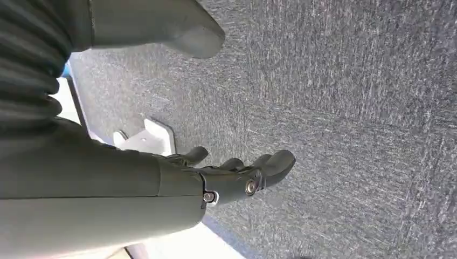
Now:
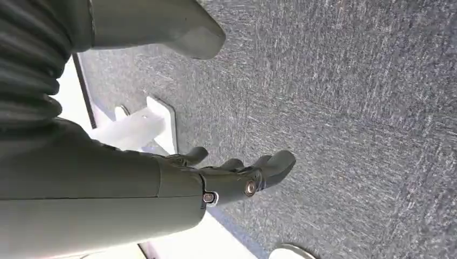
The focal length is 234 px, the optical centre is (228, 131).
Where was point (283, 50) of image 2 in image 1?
[276, 61]
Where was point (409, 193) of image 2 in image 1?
[418, 192]
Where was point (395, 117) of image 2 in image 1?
[394, 115]
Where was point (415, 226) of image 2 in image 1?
[429, 226]
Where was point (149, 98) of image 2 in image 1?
[146, 120]
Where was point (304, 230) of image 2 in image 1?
[314, 241]
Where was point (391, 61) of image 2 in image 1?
[383, 61]
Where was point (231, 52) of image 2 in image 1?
[225, 68]
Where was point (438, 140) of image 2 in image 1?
[440, 134]
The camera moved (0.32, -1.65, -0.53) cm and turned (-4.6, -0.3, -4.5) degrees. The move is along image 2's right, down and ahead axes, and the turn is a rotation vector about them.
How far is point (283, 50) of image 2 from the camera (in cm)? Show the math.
Match in image 1: (276, 61)
Lens distortion: small
With the camera's turn undone = (276, 61) rotated by (4.6, 0.3, 4.5) degrees = (285, 44)
Parallax in y = 44 - 50 = -6 px, too small to triangulate
Depth by eye ≈ 72.4 cm
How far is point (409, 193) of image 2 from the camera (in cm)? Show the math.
Match in image 1: (418, 192)
Lens distortion: small
With the camera's turn undone = (418, 192) rotated by (4.6, 0.3, 4.5) degrees = (412, 187)
Parallax in y = 187 - 193 = -6 px, too small to triangulate
Depth by eye ≈ 58.0 cm
